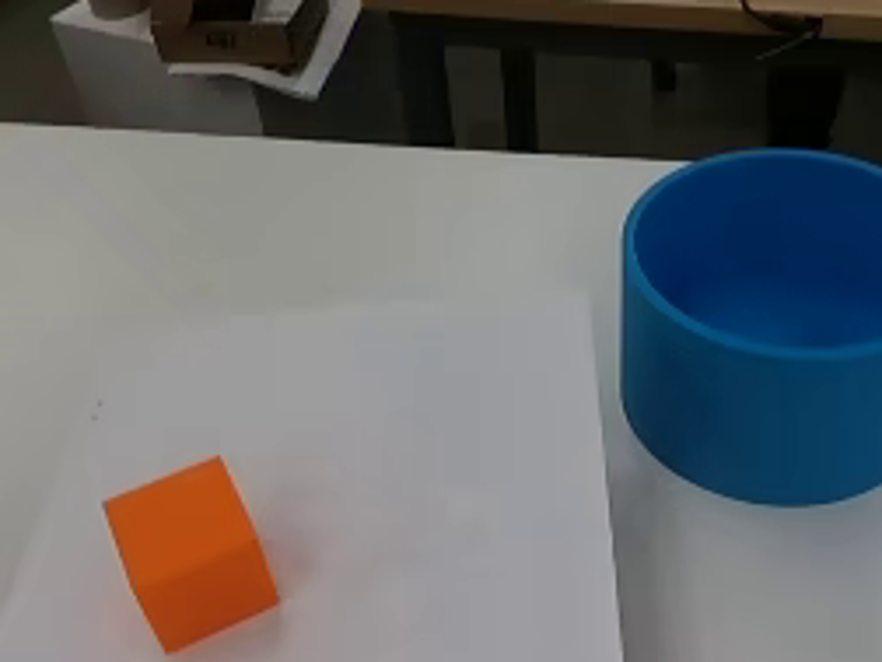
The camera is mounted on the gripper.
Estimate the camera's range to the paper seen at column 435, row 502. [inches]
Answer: Around 16.0 in.
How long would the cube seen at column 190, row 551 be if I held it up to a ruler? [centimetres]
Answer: It's 5.6 cm long.
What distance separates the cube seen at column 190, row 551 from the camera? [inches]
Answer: About 13.6 in.
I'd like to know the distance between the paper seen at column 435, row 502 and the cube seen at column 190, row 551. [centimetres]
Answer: About 9.4 cm apart.
